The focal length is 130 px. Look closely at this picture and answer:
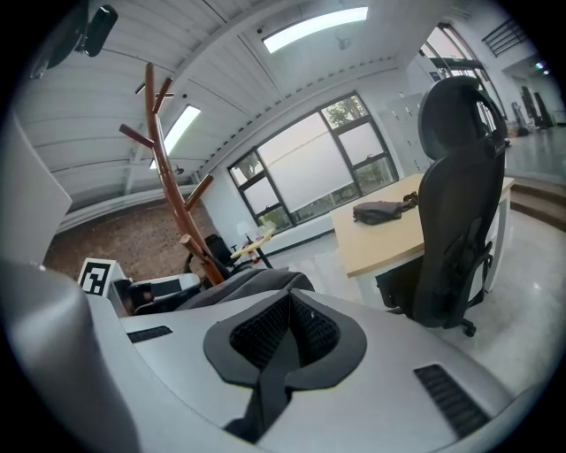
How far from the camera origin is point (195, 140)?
6.059ft

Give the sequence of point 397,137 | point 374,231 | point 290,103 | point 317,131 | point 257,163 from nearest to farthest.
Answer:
point 374,231 < point 397,137 < point 290,103 < point 317,131 < point 257,163

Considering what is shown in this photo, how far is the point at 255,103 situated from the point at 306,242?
2.899 meters

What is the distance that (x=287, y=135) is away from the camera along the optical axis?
2523mm

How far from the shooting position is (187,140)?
1700 mm

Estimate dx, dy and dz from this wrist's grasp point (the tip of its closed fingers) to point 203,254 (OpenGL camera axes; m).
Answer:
(-0.150, 0.000, -0.107)

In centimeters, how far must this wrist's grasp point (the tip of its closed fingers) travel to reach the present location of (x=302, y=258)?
233.6

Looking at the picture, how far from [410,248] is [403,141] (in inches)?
93.71

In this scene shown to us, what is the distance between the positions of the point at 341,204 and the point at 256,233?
2067 mm

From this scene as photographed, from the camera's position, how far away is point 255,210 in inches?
128.82

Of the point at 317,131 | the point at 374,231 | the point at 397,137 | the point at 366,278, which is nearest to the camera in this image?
the point at 366,278

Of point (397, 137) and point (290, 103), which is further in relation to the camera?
point (290, 103)

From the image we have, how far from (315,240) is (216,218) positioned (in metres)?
2.631

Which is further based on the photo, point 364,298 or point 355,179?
point 355,179

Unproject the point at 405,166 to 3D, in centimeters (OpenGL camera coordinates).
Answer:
(203.9, 104.0, -181.8)

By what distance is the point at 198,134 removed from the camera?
5.794 ft

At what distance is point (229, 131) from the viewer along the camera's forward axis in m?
2.164

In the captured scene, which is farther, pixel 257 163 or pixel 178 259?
pixel 257 163

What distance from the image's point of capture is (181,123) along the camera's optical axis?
1038 millimetres

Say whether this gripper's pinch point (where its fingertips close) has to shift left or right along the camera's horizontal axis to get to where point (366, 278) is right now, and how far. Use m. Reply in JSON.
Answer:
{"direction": "right", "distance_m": 0.268}

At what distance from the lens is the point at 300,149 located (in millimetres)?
2571

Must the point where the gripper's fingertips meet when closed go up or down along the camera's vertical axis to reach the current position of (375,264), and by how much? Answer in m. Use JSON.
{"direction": "down", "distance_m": 0.070}

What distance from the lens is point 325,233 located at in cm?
277.9

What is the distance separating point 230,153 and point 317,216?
2.430 m

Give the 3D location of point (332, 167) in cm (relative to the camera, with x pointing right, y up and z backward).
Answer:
(86.7, 118.1, -254.1)

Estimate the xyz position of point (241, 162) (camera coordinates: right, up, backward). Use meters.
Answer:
(-1.172, 1.518, -2.934)

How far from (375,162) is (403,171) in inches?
23.70
